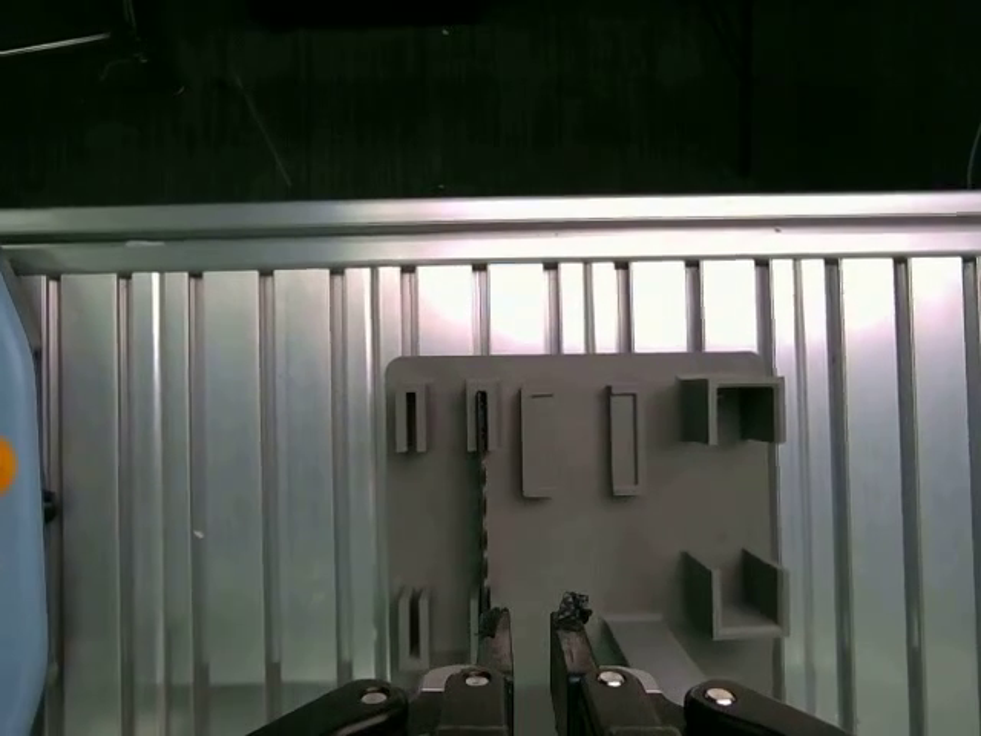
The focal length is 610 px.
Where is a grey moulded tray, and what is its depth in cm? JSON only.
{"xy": [629, 494], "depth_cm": 31.8}
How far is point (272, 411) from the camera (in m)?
0.34
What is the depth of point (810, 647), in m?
0.34
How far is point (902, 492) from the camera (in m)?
0.34
